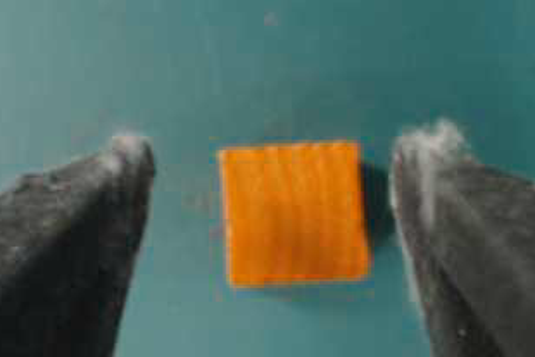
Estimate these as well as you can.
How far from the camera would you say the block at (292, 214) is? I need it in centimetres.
19.2 centimetres.
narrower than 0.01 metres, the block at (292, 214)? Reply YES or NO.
NO
